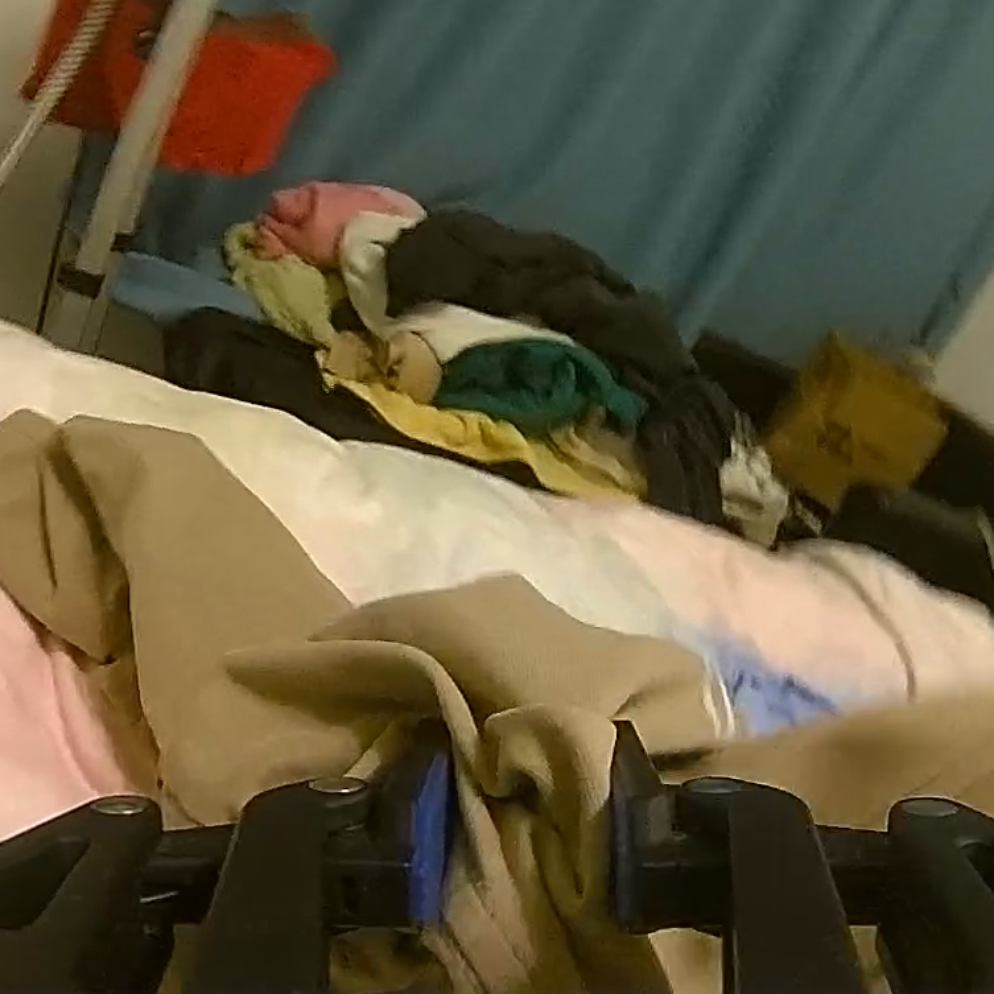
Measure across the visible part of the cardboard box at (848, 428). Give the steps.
Real size ≈ 29.0 cm
Opposite edges: (794, 393), (919, 473)
Apparent size = √((919 − 794)² + (473 − 393)²) = 148 px
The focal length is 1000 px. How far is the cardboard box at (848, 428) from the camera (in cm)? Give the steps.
Depth = focal length × real size ÷ apparent size = 1000 × 29.0 ÷ 148 = 195.9 cm
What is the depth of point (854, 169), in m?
1.82
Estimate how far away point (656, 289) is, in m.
1.79
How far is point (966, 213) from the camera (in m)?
1.98
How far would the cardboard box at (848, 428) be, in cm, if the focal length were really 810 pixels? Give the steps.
Depth = focal length × real size ÷ apparent size = 810 × 29.0 ÷ 148 = 158.7 cm
